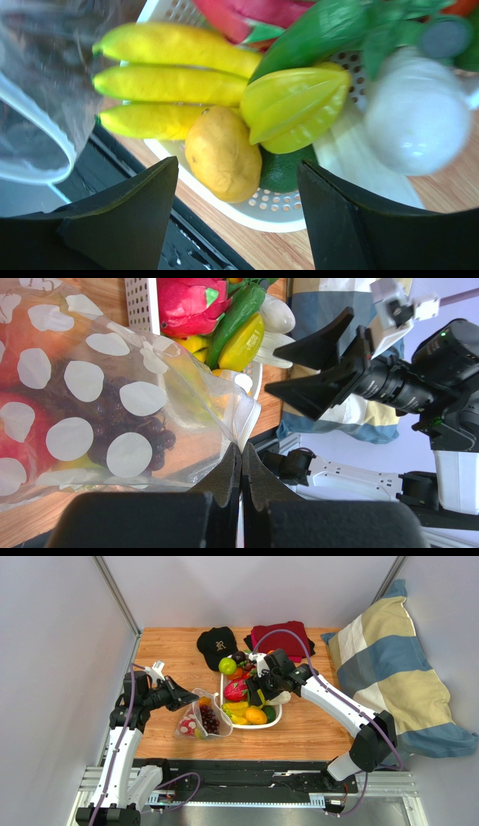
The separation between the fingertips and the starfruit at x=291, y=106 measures 5 centimeters.
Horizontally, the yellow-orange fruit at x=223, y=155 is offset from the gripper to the left.
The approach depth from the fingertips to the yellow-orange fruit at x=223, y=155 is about 3 centimeters.
